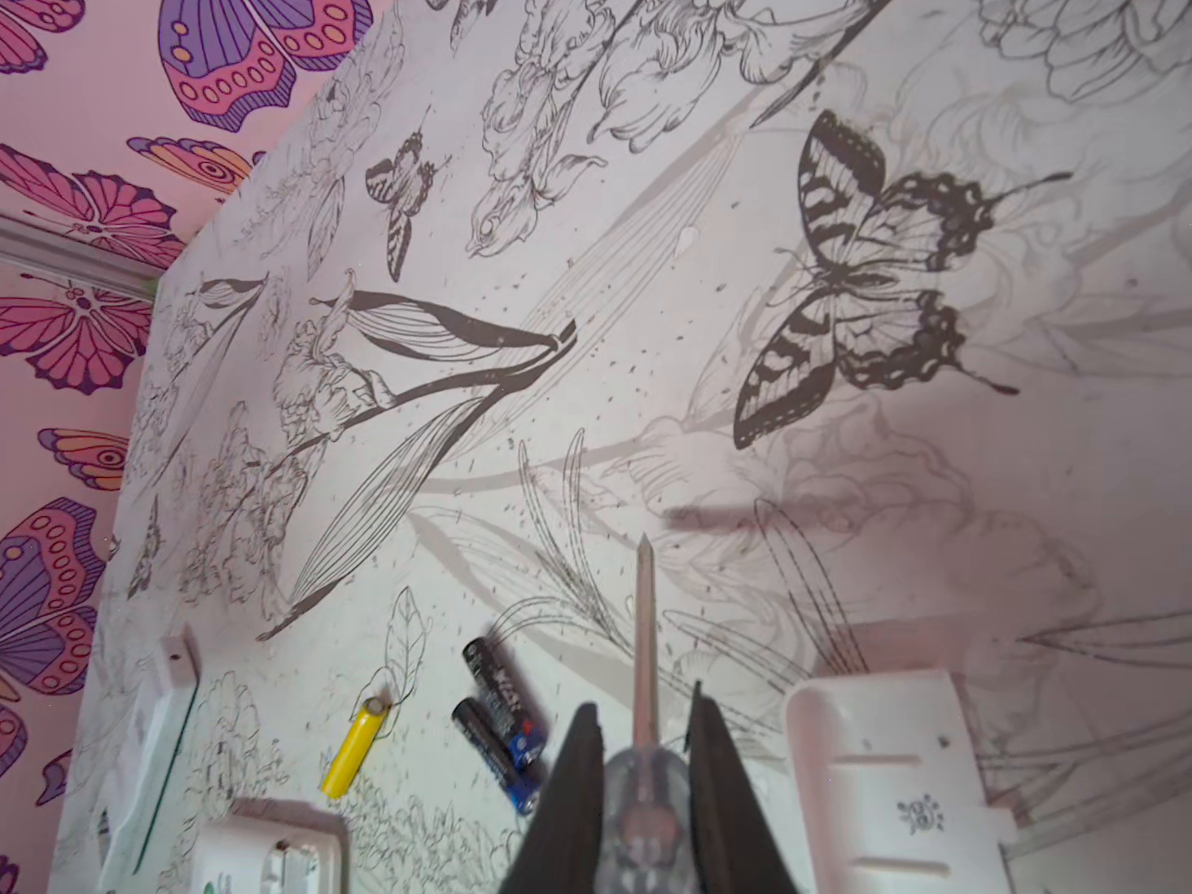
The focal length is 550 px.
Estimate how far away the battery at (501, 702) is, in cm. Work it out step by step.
Actual size ≈ 4.3 cm
Endpoints: (468, 643), (534, 759)
Apparent size = √((534 − 468)² + (759 − 643)²) = 133 px
Distance = focal length × actual size / apparent size = 550 × 4.3 / 133 = 17.8 cm
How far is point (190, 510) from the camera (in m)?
0.430
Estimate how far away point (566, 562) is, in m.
0.186
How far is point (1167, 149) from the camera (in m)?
0.110
